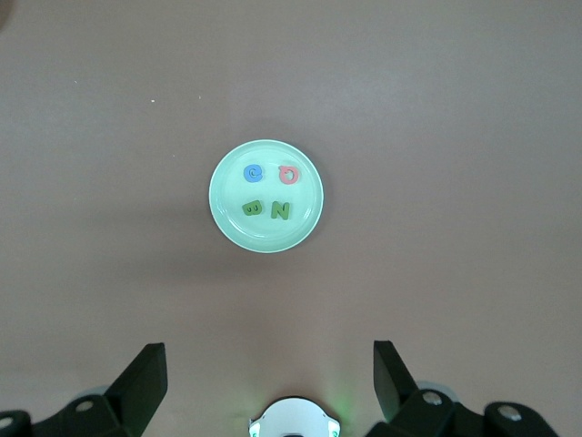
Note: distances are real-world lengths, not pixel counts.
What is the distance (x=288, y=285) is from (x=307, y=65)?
39.4 cm

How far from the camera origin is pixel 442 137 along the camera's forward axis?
61.1cm

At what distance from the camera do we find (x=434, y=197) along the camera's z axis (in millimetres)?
633

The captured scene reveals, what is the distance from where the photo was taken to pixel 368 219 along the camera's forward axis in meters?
0.64

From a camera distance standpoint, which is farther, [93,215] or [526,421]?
[93,215]

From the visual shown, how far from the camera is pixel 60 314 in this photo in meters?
0.69

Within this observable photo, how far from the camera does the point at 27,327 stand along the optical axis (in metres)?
0.69

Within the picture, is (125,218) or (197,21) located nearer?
(197,21)

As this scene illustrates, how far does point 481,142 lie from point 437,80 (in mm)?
133

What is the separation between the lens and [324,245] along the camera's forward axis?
2.141 feet

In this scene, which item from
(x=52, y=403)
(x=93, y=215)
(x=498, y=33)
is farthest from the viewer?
(x=52, y=403)

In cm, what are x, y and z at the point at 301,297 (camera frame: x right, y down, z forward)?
(1.6, 14.8, 67.4)

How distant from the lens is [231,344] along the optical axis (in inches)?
27.41

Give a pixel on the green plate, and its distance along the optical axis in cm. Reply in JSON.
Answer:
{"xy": [266, 238], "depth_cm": 64.0}

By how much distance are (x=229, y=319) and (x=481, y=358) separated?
508 millimetres

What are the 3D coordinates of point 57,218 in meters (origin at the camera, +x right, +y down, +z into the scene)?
(-0.437, -0.002, 0.648)

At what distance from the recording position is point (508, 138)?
2.001ft

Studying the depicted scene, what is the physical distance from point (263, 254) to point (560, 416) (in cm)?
70.2
